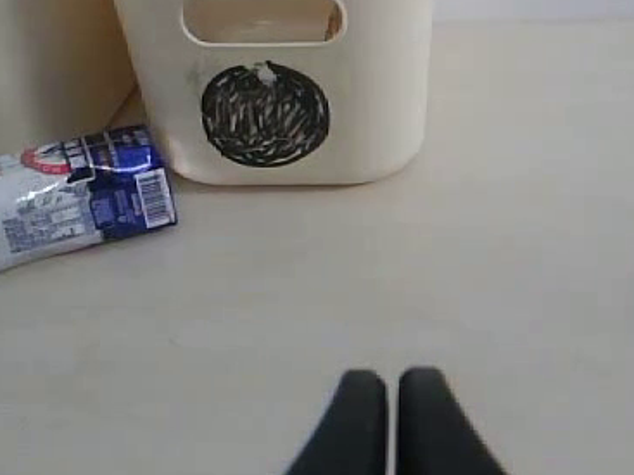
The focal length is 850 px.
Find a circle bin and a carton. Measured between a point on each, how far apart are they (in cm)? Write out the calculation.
Circle bin: at (389, 80), depth: about 45.2 cm
Carton: at (59, 197), depth: about 42.0 cm
Offset in the image plane: about 17.3 cm
Depth offset = 45.2 - 42.0 = 3.2 cm
Straight-line distance = sqrt(offset in the image plane^2 + depth offset^2) = sqrt(17.3^2 + 3.2^2) = 17.6 cm
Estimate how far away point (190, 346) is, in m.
0.39
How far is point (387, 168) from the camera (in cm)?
49.0
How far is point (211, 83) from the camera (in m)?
0.45
